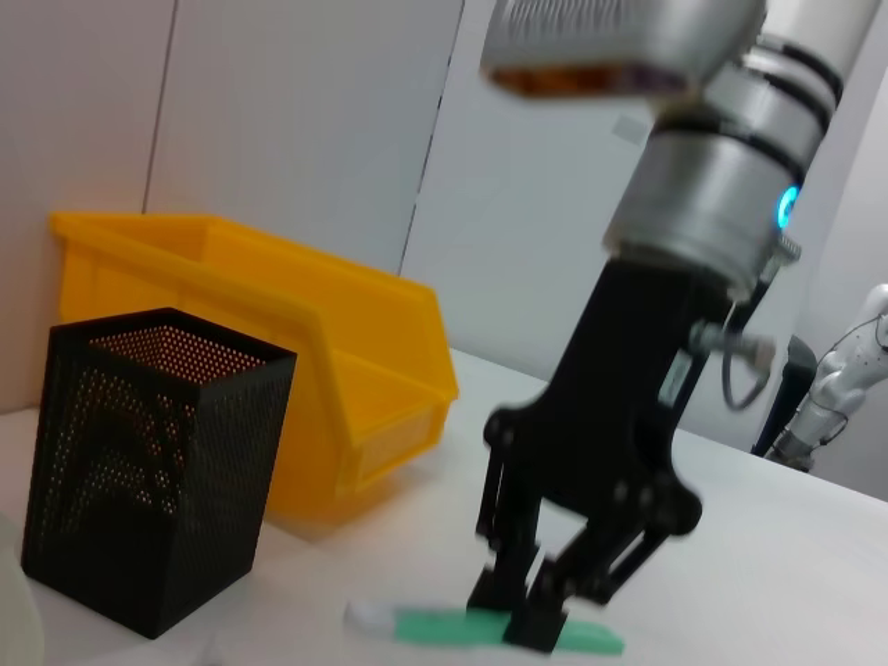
Am I right that the pen holder is wider than 13 centimeters? Return a boolean. false
